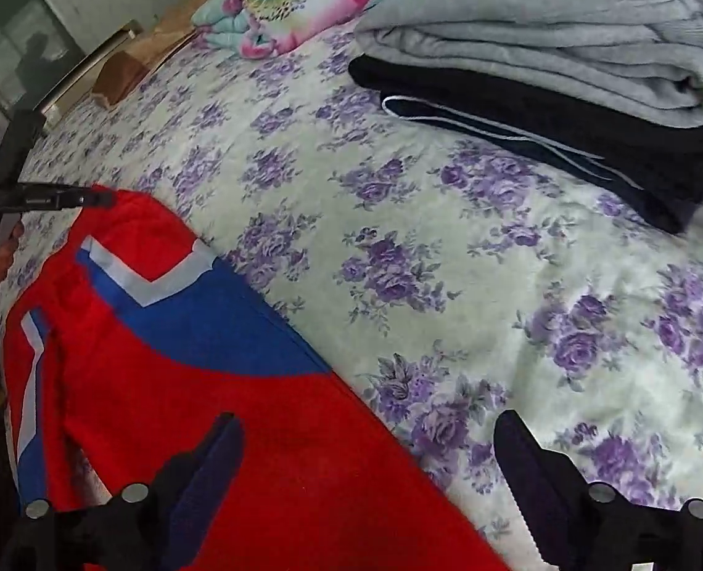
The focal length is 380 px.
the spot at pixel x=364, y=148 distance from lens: 0.277 metres
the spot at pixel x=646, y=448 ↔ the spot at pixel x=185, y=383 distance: 0.254 metres
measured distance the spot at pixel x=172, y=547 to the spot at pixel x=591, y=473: 0.157 metres
